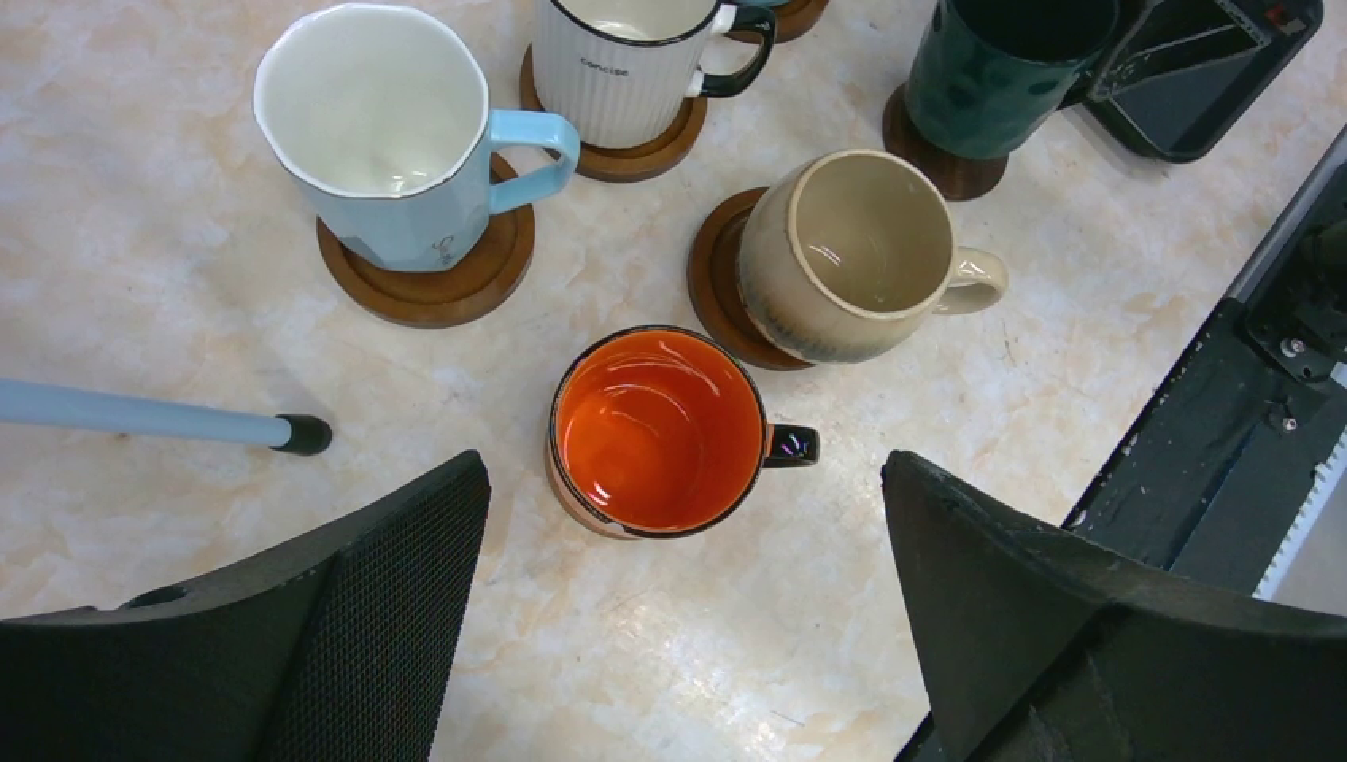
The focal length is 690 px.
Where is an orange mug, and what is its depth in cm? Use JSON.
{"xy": [666, 440], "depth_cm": 35.7}
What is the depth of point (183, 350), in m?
0.333
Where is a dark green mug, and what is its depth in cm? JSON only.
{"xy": [974, 51], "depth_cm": 34.4}
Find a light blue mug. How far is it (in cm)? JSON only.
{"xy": [380, 126], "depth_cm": 31.9}
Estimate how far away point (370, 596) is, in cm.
9.2
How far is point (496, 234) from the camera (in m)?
0.365
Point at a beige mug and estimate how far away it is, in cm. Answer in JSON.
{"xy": [853, 261], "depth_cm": 37.5}
